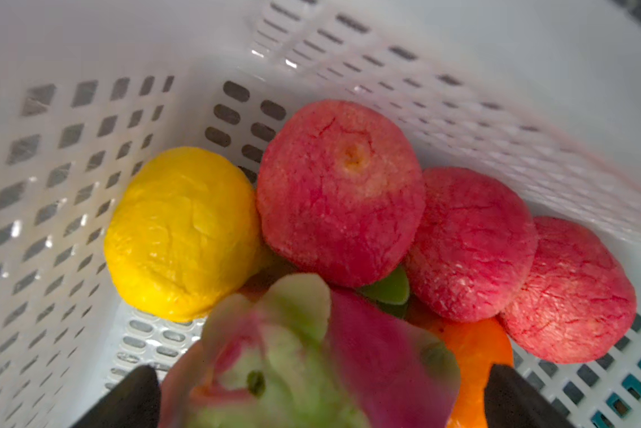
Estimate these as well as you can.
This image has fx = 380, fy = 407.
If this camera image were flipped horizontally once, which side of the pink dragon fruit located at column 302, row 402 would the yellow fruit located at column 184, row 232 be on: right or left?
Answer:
right
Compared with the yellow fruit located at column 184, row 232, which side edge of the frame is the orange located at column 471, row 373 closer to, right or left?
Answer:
right
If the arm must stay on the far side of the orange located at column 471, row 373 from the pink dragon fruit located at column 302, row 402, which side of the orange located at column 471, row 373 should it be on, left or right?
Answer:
right
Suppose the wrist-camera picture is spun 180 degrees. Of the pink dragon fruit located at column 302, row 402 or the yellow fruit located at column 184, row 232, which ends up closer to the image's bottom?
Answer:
the yellow fruit
